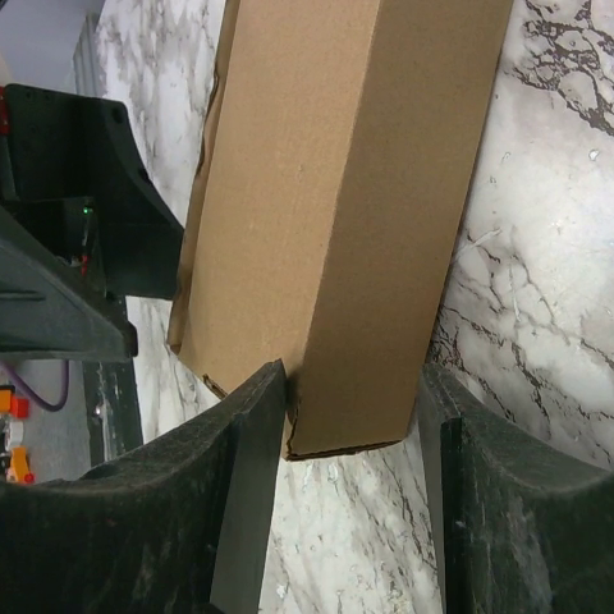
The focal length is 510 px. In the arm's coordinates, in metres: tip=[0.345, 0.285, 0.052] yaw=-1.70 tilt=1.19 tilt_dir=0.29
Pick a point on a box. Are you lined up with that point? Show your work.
Box: pixel (346, 118)
Going straight down, the gripper lands at: (382, 371)
Error right in the image ≈ 0.015 m, ignoring height (the point only appears left of the landing spot because of the viewpoint)
Error up in the image ≈ 0.069 m
Image right, in the arm's axes = (cos(yaw), sin(yaw)) = (cos(-1.70), sin(-1.70)) = (-0.129, -0.992)
Image up, in the arm's axes = (-sin(yaw), cos(yaw)) = (0.992, -0.129)
Move = error right × image right + error up × image up = 0.015 × (-0.129, -0.992) + 0.069 × (0.992, -0.129) = (0.067, -0.024) m
New position = tip + move = (0.345, 0.285) + (0.067, -0.024) = (0.412, 0.261) m
Length of the move = √(0.067² + (-0.024)²) = 0.071 m
Lined up (within 0.02 m)? 0.071 ≥ 0.02, so no
